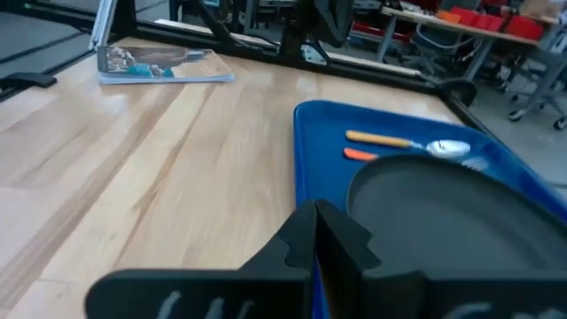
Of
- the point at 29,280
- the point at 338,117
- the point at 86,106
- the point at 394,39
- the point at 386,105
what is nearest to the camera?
the point at 29,280

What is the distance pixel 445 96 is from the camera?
64.1 centimetres

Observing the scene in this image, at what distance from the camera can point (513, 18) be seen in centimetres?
275.8

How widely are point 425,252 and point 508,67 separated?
399.9 cm

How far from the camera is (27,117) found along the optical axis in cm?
32.5

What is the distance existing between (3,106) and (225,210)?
0.299m

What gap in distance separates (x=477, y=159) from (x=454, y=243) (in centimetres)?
22.4

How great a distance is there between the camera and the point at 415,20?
271.4 centimetres

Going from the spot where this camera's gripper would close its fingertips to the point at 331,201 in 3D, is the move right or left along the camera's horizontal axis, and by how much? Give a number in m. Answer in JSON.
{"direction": "right", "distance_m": 0.041}

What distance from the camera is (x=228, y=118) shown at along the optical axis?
407 mm

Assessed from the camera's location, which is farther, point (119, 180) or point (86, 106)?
point (86, 106)

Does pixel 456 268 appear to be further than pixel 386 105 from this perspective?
No

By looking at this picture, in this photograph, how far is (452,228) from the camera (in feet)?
1.013

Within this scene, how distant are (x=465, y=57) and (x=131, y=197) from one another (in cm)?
392.7

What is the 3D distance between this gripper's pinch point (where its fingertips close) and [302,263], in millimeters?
50

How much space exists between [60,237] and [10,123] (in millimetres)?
185

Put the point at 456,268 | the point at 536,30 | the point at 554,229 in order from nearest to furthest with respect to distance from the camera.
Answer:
the point at 456,268 < the point at 554,229 < the point at 536,30

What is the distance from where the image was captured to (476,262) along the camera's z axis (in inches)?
10.86

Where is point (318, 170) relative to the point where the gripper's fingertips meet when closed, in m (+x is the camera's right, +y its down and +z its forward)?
(0.031, -0.006, 0.244)

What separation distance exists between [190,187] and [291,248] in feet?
0.795

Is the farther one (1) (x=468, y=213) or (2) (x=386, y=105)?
(2) (x=386, y=105)

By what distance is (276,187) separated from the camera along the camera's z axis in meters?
0.314

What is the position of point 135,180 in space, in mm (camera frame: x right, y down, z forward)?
(-147, 19, 281)

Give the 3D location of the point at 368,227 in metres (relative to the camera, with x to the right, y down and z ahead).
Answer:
(0.082, 0.065, 0.280)

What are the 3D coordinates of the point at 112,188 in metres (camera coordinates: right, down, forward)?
(-0.162, 0.026, 0.268)

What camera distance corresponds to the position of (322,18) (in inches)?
13.92

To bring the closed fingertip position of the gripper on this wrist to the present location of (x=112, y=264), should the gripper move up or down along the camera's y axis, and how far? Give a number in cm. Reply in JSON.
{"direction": "down", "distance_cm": 5.9}
